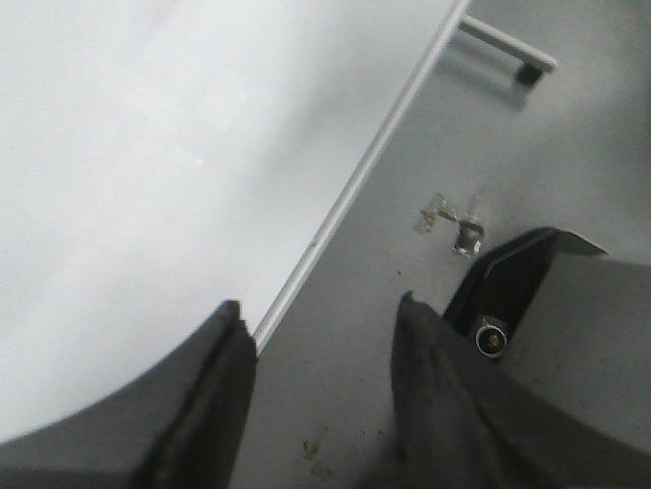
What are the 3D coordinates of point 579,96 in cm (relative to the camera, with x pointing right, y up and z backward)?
(57.9, 28.7, -115.2)

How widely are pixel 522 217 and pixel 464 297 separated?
0.237 meters

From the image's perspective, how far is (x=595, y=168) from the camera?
1112 millimetres

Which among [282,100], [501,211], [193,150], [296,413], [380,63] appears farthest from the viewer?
[501,211]

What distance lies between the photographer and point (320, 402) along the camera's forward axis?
39.91 inches

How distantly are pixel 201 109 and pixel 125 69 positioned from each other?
4.9 cm

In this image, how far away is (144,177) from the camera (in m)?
0.279

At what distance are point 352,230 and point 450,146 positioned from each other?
0.298 meters

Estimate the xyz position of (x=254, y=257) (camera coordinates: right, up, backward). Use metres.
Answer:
(-0.051, -0.025, -0.358)

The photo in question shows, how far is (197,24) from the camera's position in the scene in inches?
10.73

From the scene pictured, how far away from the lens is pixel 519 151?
112.7 centimetres

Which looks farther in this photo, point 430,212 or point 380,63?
point 430,212

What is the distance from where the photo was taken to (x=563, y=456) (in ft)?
0.205

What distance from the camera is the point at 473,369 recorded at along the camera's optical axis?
0.088m

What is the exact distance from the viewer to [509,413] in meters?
0.074

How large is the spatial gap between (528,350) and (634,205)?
1.754 ft

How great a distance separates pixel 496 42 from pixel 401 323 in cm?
120.8

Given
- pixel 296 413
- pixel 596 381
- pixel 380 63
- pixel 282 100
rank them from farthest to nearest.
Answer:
1. pixel 296 413
2. pixel 596 381
3. pixel 380 63
4. pixel 282 100

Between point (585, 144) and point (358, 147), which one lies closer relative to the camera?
point (358, 147)

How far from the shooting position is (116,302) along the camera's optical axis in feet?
0.953

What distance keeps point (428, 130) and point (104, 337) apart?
97.3 centimetres

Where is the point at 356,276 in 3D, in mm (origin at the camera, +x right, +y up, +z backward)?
(65, -118, -1073)

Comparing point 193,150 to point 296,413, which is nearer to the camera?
point 193,150
